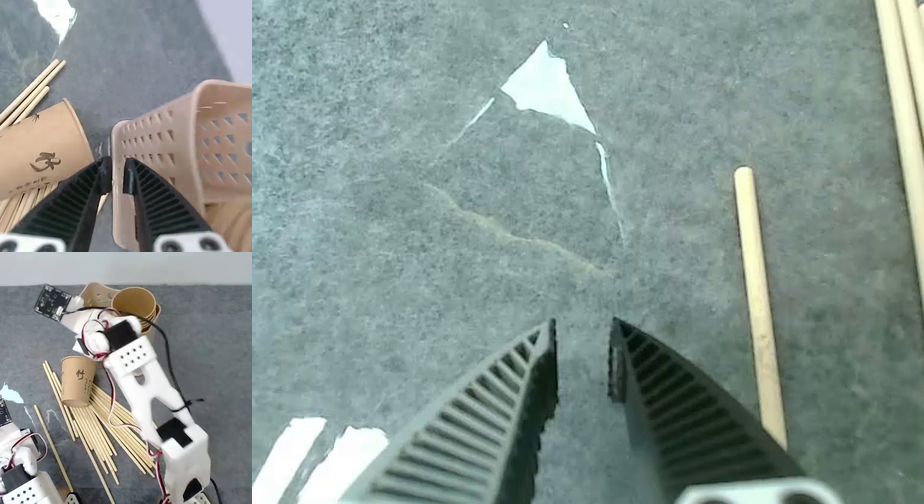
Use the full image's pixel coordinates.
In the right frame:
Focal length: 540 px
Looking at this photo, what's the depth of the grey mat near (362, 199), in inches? 6.5
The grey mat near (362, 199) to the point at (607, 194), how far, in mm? 73
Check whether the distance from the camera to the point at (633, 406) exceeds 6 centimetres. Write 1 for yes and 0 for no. 1
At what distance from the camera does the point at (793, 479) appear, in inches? 3.2
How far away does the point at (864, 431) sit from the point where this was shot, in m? 0.139
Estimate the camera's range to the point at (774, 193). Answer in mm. 158
